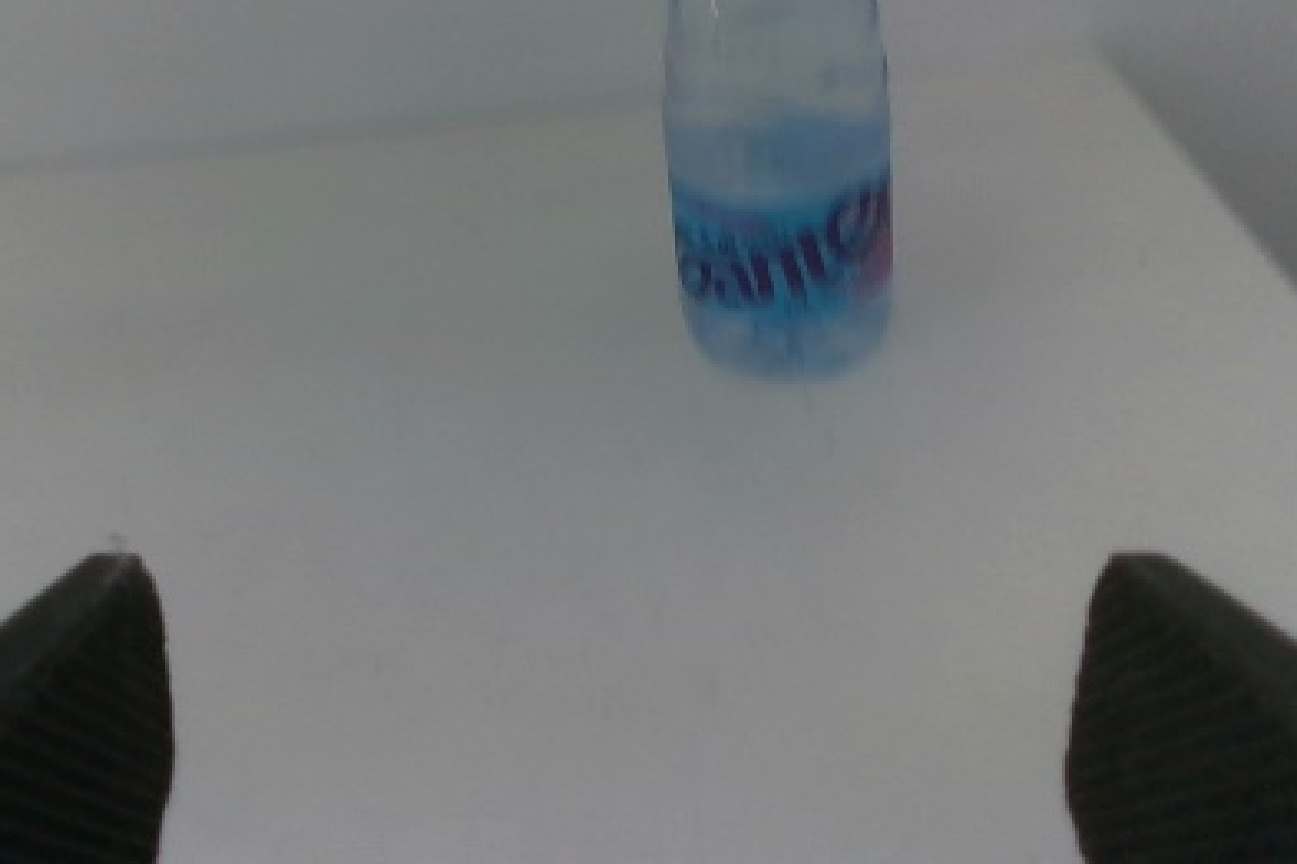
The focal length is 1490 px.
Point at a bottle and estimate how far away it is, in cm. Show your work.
Location: (775, 104)
Edge pixels: (665, 75), (886, 70)
Span in the image = sqrt((886 - 665)^2 + (75 - 70)^2) = 221 px
Real span ≈ 6.0 cm
Depth = focal length * real span / span in the image = 1490 * 6.0 / 221 = 40.5 cm
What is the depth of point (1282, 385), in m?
0.419
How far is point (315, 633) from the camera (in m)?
0.375
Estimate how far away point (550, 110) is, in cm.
64.2
